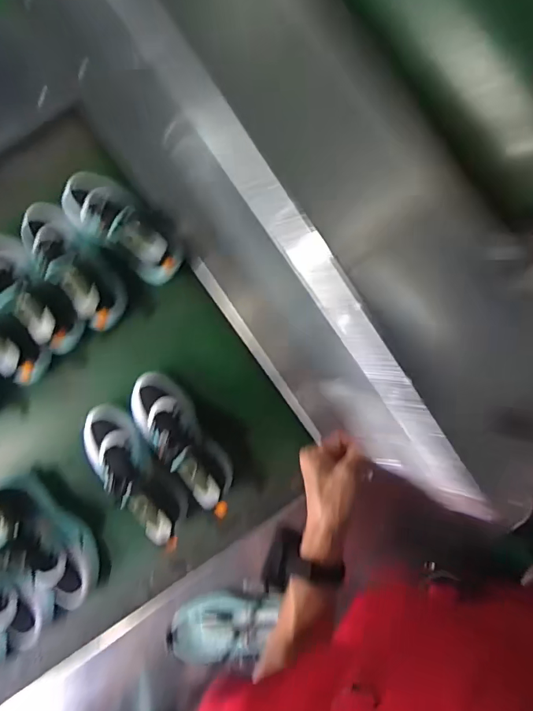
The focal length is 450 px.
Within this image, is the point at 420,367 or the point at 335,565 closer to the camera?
the point at 420,367

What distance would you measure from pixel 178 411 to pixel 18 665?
0.51 metres

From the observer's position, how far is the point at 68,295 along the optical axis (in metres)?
0.69

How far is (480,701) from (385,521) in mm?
488

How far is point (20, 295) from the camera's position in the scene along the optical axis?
0.68 meters

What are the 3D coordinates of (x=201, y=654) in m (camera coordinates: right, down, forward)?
(-0.100, 0.460, 0.689)

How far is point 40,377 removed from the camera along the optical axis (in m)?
0.75

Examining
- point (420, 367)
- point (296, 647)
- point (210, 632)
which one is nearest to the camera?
point (420, 367)

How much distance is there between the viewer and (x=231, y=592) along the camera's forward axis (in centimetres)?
72.3

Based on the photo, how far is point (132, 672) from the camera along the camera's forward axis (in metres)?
0.78

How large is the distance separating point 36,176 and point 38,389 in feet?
1.29

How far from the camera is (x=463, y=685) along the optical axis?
0.24m

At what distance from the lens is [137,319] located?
781 millimetres

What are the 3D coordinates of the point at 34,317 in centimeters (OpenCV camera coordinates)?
(-35.6, -5.9, 68.7)

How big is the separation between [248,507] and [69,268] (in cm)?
48.1

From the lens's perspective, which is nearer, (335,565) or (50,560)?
(335,565)

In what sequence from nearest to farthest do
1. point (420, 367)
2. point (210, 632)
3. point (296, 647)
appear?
point (420, 367), point (296, 647), point (210, 632)

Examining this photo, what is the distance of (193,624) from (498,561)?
45.9 cm

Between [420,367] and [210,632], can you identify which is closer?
[420,367]

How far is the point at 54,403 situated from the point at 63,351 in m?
0.11

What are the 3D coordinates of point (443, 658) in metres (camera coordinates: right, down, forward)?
(0.106, 0.183, 0.270)

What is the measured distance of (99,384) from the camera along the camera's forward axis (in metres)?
0.78

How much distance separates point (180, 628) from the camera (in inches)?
27.42
